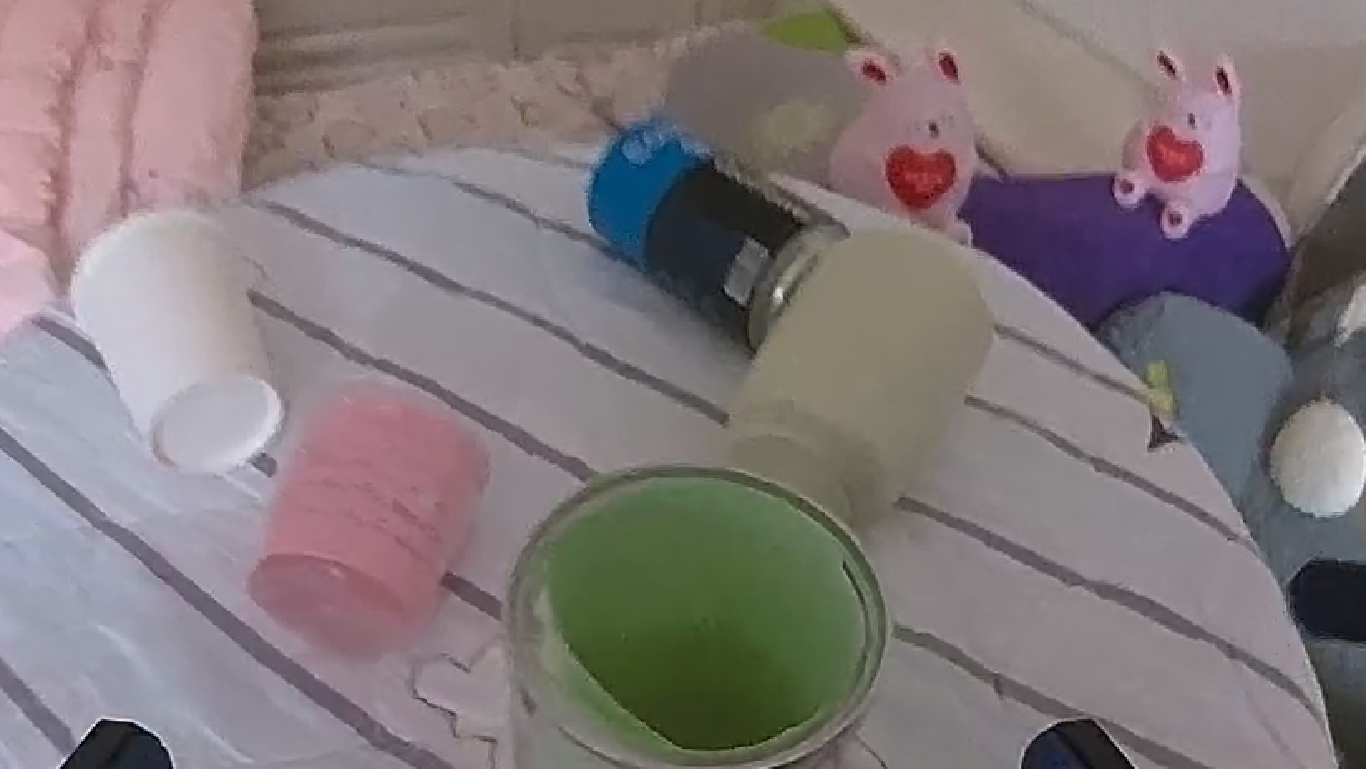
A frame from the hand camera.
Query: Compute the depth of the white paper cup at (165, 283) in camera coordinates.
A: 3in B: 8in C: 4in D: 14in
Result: D: 14in
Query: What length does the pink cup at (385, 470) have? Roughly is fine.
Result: 3in
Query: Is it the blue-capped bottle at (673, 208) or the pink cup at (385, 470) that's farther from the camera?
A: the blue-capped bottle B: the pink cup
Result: A: the blue-capped bottle
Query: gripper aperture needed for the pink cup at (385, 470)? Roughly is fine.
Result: 2in
